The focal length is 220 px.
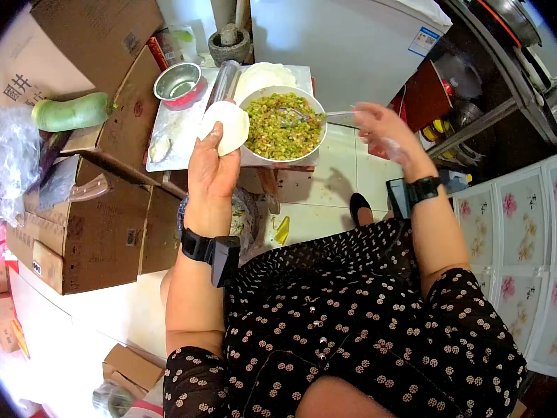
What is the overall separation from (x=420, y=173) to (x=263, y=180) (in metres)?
0.42

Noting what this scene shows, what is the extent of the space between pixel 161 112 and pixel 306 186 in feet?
2.07

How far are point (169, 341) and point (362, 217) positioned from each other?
808 millimetres

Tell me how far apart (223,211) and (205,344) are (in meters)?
0.19

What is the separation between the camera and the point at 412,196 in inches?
12.25

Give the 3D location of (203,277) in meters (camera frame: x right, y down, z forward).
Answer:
(-0.103, 0.094, 0.272)

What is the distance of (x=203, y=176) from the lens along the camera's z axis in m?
0.27

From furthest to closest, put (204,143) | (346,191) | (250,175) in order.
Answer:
(346,191)
(250,175)
(204,143)

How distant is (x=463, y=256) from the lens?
234mm

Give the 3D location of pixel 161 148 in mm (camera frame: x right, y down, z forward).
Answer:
(-264, -137, 421)

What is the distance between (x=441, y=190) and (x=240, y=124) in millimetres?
340

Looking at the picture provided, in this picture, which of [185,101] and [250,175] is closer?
[185,101]

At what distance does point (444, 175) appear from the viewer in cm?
72.3

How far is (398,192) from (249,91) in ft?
1.43

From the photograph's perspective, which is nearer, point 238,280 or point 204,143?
point 204,143

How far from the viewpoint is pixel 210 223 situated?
0.902ft

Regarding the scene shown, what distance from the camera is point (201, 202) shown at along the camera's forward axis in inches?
10.66

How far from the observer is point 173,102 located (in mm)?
418

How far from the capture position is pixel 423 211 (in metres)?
0.30

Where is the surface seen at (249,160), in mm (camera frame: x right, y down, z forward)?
(-64, -105, 456)

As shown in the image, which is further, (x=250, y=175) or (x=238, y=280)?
(x=250, y=175)

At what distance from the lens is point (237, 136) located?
0.981 ft

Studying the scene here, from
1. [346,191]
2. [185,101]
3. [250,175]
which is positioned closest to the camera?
[185,101]
